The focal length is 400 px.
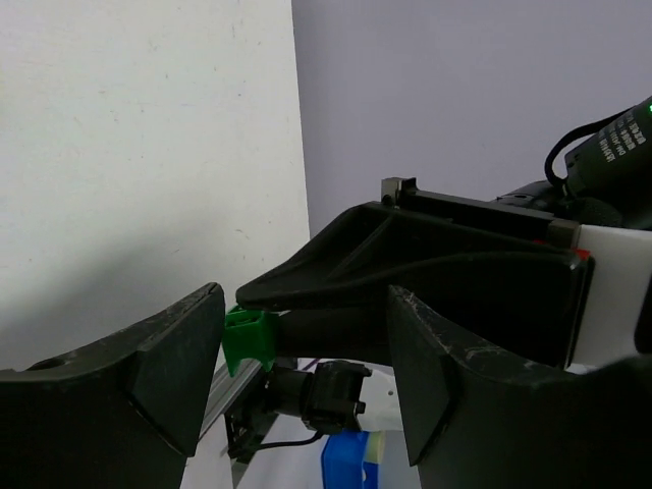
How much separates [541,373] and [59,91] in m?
0.313

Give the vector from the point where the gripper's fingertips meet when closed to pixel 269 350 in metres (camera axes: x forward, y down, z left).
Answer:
(0.009, 0.024, 0.014)

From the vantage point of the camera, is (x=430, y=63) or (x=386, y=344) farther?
(x=430, y=63)

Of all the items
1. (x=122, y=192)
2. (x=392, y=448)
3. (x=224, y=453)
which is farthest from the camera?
(x=392, y=448)

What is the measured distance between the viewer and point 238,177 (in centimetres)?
48.7

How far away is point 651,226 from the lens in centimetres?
18.5

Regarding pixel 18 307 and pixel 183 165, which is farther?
pixel 183 165

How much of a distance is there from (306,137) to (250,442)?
499mm

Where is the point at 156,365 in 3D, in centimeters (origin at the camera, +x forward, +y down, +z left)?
(8.9, 2.6, 3.6)

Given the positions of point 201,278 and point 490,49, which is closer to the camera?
point 201,278

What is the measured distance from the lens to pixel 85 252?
288 millimetres

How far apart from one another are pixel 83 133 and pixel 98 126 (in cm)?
1.5

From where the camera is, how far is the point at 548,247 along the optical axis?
0.144 m

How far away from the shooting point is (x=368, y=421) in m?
0.487

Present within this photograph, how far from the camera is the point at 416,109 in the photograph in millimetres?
650

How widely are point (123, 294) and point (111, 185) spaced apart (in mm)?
88

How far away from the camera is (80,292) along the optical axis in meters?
0.287

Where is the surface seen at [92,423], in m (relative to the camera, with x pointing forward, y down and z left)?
(0.064, 0.028, 0.037)

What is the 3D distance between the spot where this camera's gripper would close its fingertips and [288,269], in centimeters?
3.0

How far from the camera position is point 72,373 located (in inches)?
2.61

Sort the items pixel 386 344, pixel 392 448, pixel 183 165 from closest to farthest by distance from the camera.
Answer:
pixel 386 344
pixel 183 165
pixel 392 448

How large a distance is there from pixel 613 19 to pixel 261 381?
0.685 meters

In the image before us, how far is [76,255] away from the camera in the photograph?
0.925ft

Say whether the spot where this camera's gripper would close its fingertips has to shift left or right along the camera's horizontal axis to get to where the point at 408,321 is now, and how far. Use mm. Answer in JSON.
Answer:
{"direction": "right", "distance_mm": 31}

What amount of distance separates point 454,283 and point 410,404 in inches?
2.14

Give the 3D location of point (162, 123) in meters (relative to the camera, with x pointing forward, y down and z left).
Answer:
(0.356, -0.111, 0.139)

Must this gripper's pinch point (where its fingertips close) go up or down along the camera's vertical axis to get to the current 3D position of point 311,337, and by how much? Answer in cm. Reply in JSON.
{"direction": "down", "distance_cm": 2.0}
